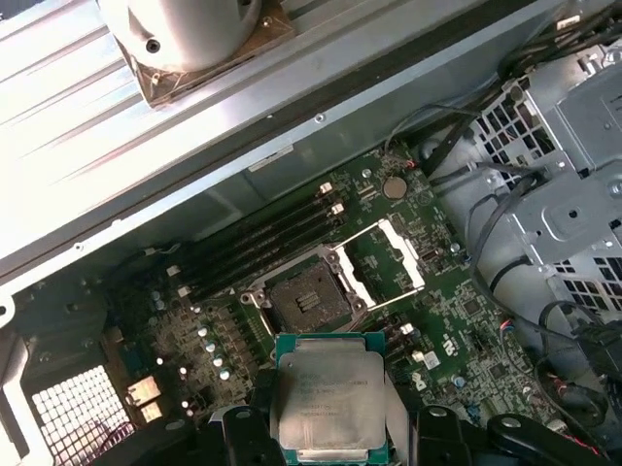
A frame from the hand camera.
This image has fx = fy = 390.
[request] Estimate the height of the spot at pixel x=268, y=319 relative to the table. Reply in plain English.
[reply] Measured up from the table, the spot at pixel x=268, y=319 is at 2.1 centimeters.
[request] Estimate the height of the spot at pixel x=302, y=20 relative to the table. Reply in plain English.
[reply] Relative to the table, the height of the spot at pixel x=302, y=20 is 0.0 centimeters.
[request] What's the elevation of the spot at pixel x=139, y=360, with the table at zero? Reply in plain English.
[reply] Measured up from the table, the spot at pixel x=139, y=360 is at 2.6 centimeters.
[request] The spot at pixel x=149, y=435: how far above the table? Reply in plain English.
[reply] The spot at pixel x=149, y=435 is 25.4 centimeters above the table.
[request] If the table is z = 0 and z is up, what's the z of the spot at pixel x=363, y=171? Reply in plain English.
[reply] The spot at pixel x=363, y=171 is 1.9 centimeters above the table.
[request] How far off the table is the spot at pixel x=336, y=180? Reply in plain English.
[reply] Measured up from the table, the spot at pixel x=336, y=180 is at 1.8 centimeters.
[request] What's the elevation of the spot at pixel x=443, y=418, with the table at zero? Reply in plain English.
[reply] The spot at pixel x=443, y=418 is 24.2 centimeters above the table.
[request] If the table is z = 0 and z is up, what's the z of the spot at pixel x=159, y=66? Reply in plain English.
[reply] Relative to the table, the height of the spot at pixel x=159, y=66 is 1.9 centimeters.
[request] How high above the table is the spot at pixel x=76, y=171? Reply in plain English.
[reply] Measured up from the table, the spot at pixel x=76, y=171 is at 0.0 centimeters.
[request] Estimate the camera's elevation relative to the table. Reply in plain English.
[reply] The lens's height over the table is 35.6 centimeters.
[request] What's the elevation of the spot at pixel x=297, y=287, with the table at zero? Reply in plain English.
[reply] Measured up from the table, the spot at pixel x=297, y=287 is at 2.1 centimeters.
